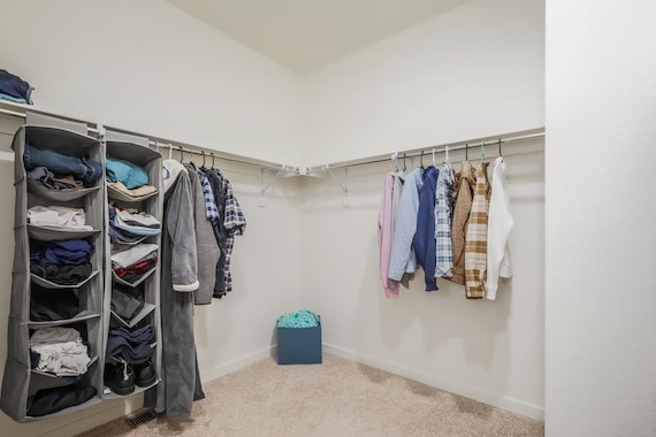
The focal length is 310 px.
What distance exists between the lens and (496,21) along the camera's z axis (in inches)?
79.9

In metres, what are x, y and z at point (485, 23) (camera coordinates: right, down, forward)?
(1.02, -1.27, 2.07)

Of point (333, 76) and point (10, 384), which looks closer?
point (10, 384)

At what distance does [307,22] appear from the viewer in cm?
229

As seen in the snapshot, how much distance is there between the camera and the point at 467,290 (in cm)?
176

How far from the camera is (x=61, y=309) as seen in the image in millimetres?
1331

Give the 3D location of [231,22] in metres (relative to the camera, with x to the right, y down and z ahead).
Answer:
(-0.71, -1.44, 2.28)

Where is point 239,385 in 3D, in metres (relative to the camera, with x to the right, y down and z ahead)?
(-0.63, 1.19, 2.14)

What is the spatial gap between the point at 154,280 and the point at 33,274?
479mm

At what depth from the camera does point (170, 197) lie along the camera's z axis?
174cm

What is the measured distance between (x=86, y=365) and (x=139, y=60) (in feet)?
5.76

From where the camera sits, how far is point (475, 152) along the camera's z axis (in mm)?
2079

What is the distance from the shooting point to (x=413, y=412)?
185 centimetres

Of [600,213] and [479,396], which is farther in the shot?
[479,396]

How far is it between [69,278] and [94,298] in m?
0.14

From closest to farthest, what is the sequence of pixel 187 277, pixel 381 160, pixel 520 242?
pixel 187 277 < pixel 520 242 < pixel 381 160

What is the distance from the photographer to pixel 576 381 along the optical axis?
1.18 meters

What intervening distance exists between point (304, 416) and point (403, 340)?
36.7 inches

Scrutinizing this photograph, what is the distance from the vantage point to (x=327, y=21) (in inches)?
90.0

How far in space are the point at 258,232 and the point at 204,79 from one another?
123 cm

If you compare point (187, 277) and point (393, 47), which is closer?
point (187, 277)

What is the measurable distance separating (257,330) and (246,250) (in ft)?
2.27

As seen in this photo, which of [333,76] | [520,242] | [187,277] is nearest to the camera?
[187,277]
